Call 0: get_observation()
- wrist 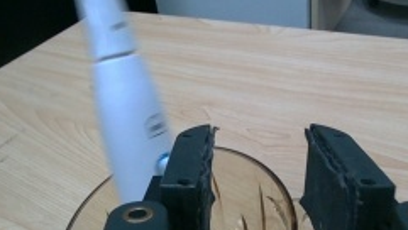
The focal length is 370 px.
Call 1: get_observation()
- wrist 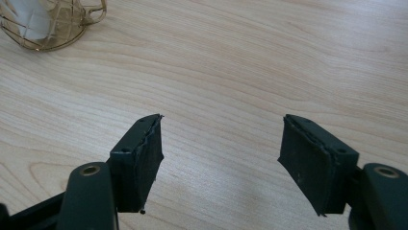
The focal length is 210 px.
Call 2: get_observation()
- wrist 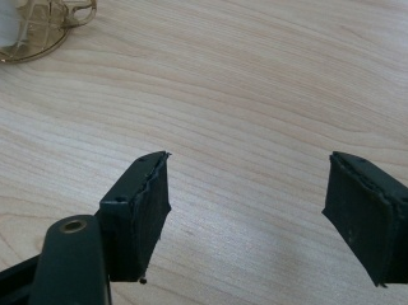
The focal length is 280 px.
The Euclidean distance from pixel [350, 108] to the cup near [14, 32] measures 22cm.
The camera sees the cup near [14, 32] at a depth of 19cm.
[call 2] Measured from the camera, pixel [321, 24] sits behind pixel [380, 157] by 6cm.
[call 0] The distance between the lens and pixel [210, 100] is 35cm.
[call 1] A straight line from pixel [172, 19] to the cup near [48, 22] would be 11cm long.
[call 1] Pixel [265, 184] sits 14cm from the camera.
